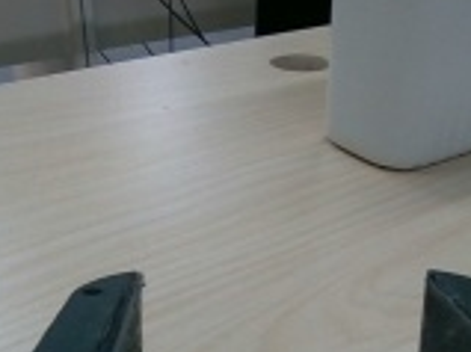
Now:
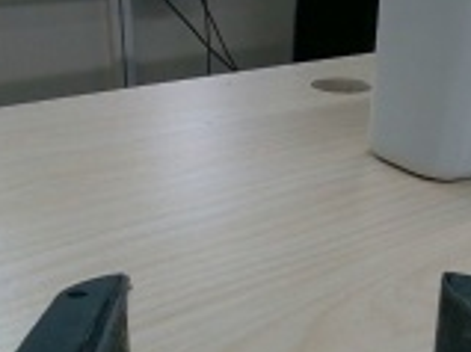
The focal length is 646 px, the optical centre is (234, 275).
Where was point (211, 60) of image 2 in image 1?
[173, 22]
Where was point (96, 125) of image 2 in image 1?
[48, 113]
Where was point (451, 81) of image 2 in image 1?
[406, 71]
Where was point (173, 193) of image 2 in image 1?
[127, 190]
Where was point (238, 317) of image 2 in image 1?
[191, 328]
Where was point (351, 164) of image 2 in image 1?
[308, 152]
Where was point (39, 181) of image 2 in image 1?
out of view
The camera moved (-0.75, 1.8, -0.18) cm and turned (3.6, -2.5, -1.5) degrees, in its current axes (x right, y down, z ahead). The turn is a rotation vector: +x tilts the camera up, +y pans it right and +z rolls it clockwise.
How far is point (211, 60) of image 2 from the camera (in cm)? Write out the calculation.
Match in image 1: (173, 22)
Lens distortion: small
Without the rotation = (173, 22) rotated by (-3.6, 2.5, 1.5) degrees = (208, 67)
Parallax in y = 67 - 60 = 7 px, too small to triangulate
Depth by eye: about 173.1 cm
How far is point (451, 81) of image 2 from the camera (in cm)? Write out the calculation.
Match in image 1: (406, 71)
Lens distortion: small
Without the rotation = (406, 71) rotated by (-3.6, 2.5, 1.5) degrees = (438, 117)
Parallax in y = 117 - 81 = 36 px
Pixels from centre = 117 - 275 = -158 px
Depth = (focal length * move down - pixels from centre * move ahead) / parallax = (646 * 1.8 - (-158) * (-0.18)) / 36 = (1162.8 - 28.44) / 36 = 1134.36 / 36 = 31.5 cm
